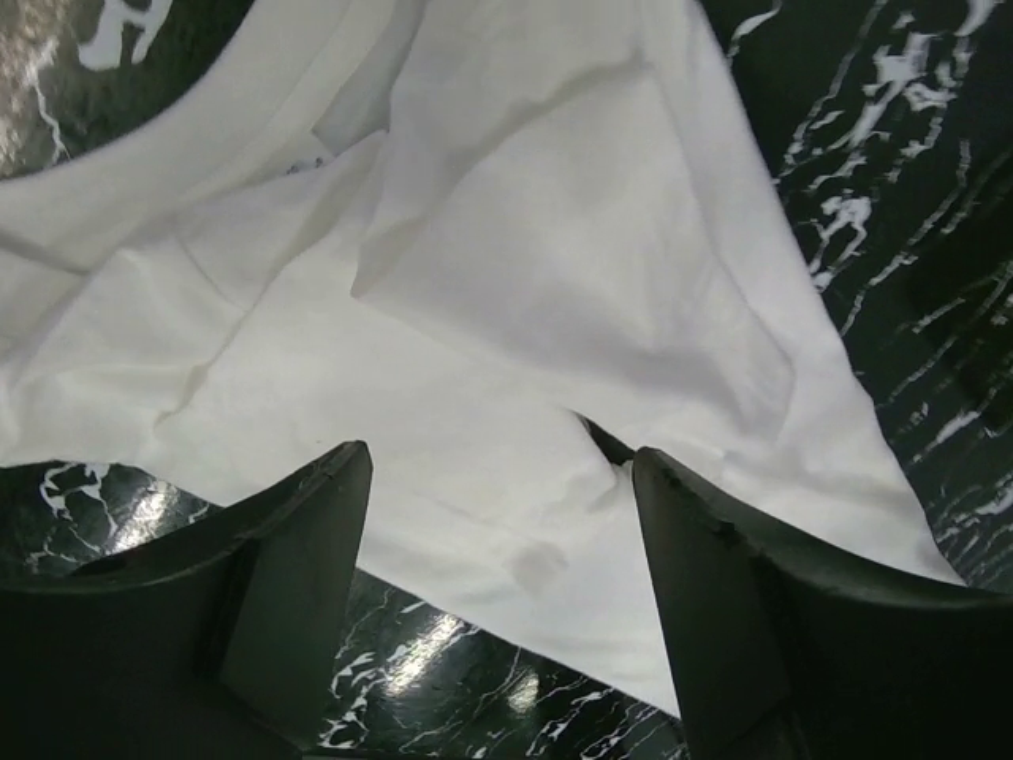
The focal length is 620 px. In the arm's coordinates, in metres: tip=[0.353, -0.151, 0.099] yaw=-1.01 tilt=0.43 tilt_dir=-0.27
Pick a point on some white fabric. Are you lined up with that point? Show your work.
White fabric: at (561, 241)
Going straight down, the gripper lands at: (433, 329)
Error right in the picture: about 0.046 m
Error up in the picture: about 0.024 m
Picture right, in the arm's axes = (cos(yaw), sin(yaw)) = (cos(-1.01), sin(-1.01)) = (0.532, -0.847)
Picture up, in the arm's axes = (-sin(yaw), cos(yaw)) = (0.847, 0.532)
Move = error right * picture right + error up * picture up = 0.046 * (0.532, -0.847) + 0.024 * (0.847, 0.532) = (0.045, -0.026) m
Target = tip + move = (0.353, -0.151) + (0.045, -0.026) = (0.398, -0.177) m
Distance to move = sqrt(0.045^2 + (-0.026)^2) = 0.052 m
Lined up (within 0.02 m)? 0.052 >= 0.02, so no
